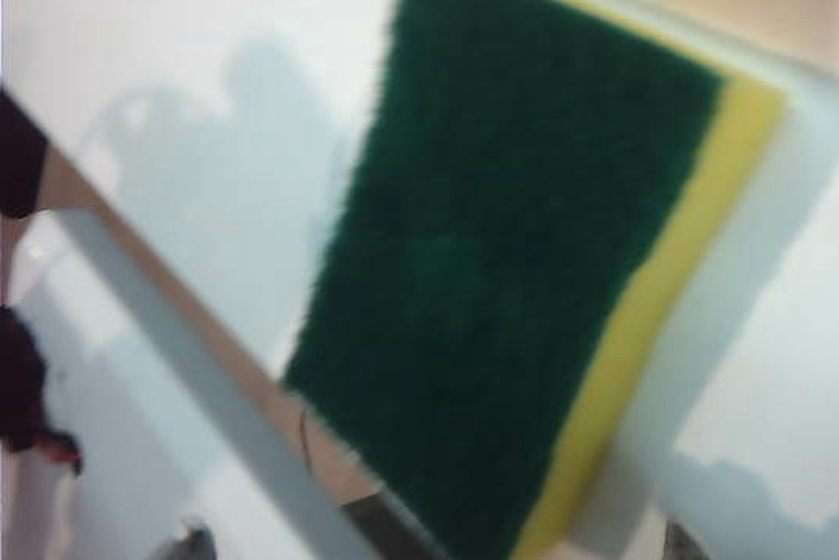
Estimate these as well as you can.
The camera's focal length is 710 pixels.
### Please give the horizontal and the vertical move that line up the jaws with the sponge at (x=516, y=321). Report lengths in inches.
0.4 to the right, 0.3 up

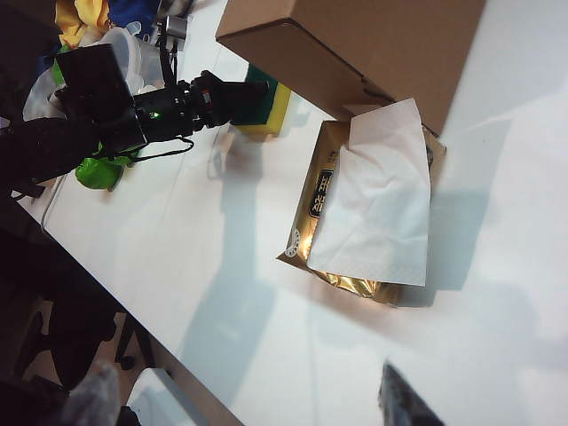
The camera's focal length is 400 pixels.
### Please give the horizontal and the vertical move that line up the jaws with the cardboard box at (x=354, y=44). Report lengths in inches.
1.8 to the right, 1.5 up

